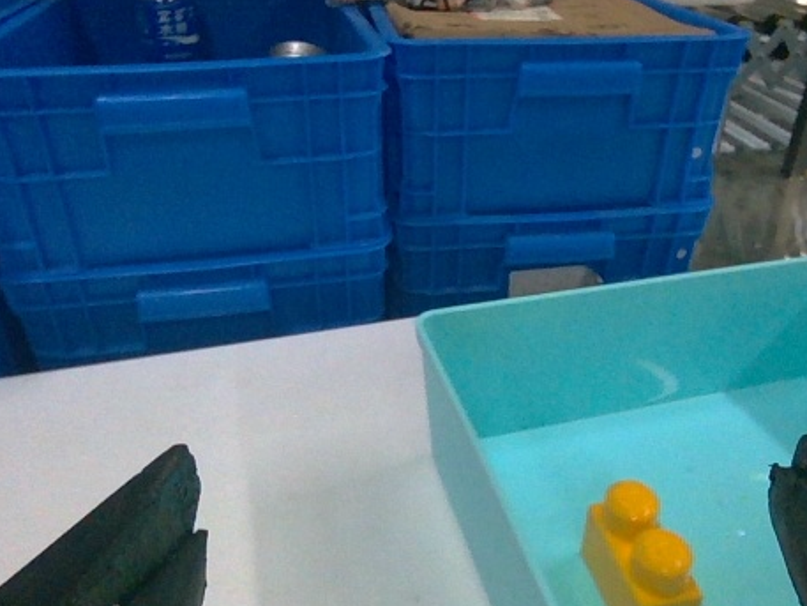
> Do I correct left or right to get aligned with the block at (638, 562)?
Looks like right.
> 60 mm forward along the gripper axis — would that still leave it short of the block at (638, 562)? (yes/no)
Yes.
